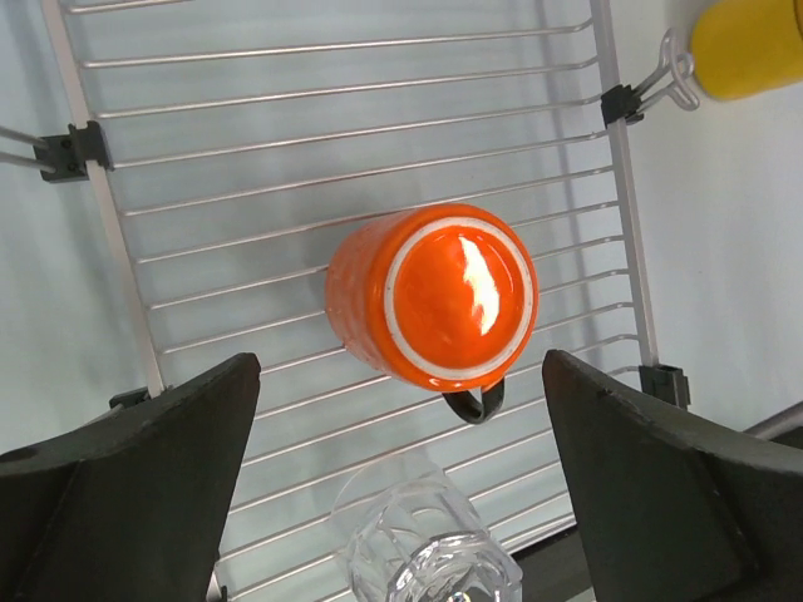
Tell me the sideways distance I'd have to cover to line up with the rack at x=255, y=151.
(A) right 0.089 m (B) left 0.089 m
B
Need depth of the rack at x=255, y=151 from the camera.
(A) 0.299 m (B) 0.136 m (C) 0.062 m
A
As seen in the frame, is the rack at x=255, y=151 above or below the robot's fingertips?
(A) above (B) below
A
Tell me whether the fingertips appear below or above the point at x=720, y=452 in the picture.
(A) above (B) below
A
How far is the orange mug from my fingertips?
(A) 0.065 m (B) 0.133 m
A
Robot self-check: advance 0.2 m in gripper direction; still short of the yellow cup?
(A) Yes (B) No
A
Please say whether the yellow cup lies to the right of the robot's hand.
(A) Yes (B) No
A
